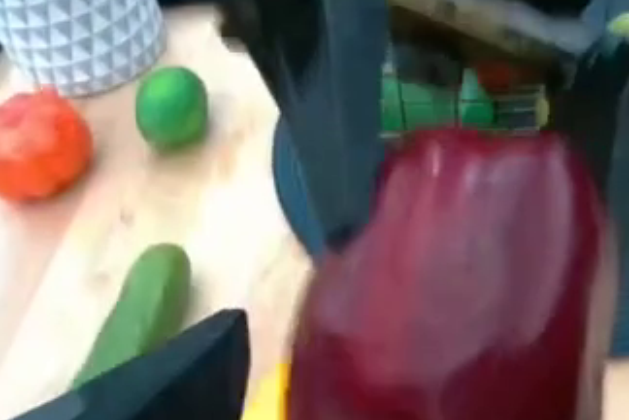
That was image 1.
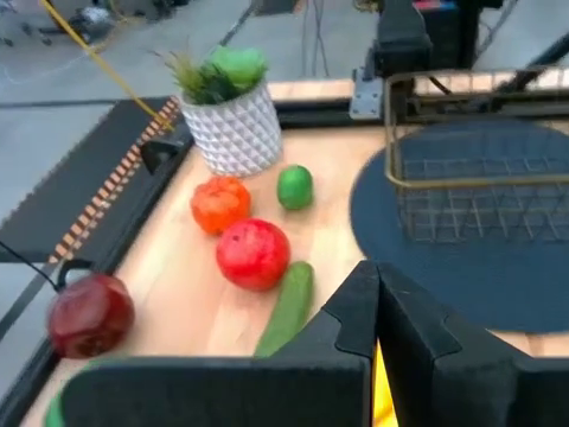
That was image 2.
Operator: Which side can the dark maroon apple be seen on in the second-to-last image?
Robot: right
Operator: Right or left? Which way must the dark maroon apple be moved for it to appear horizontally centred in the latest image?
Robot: right
